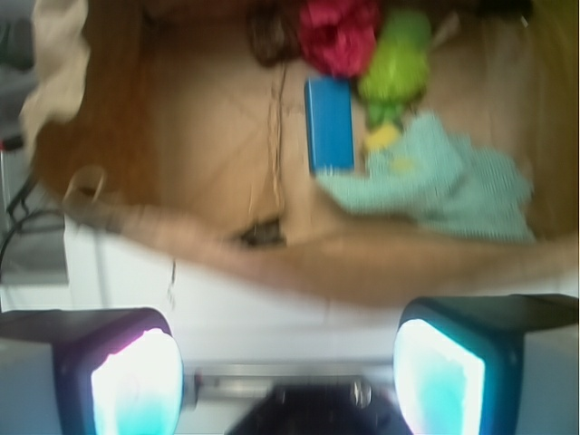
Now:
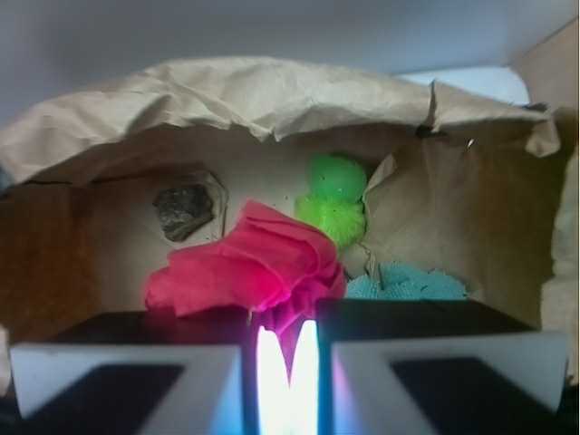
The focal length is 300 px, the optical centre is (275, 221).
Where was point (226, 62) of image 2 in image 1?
out of view
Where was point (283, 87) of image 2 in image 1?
out of view
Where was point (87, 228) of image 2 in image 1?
[154, 78]
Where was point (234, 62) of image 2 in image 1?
out of view
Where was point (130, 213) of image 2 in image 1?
[196, 67]
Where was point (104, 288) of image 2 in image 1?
[164, 137]
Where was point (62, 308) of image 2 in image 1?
[127, 143]
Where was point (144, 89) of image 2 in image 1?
out of view
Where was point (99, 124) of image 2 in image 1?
out of view
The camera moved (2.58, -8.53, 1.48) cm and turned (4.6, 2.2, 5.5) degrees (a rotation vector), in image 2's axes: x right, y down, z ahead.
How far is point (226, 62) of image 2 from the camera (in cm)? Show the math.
Match in image 1: out of view, so can't triangulate
Depth by eye: about 11.5 cm
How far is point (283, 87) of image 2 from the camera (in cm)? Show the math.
Match in image 1: out of view, so can't triangulate
Depth by eye: about 11.4 cm
